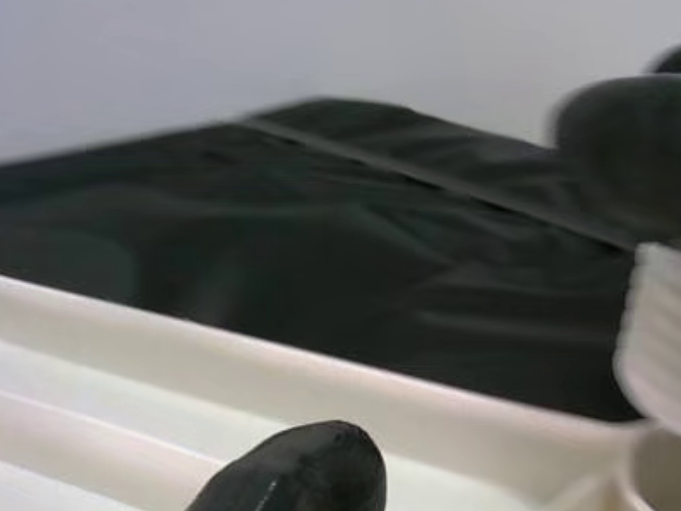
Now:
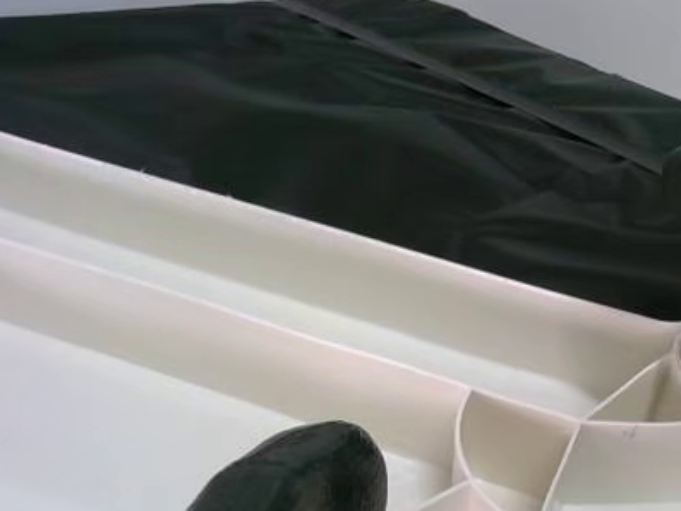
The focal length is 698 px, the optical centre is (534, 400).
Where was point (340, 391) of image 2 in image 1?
hidden
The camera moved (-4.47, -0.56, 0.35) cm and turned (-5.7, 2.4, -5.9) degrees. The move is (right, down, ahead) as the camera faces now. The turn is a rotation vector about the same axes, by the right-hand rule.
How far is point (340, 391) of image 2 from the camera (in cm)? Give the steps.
In image 1: hidden, so can't triangulate
Depth by eye ≈ 18.2 cm
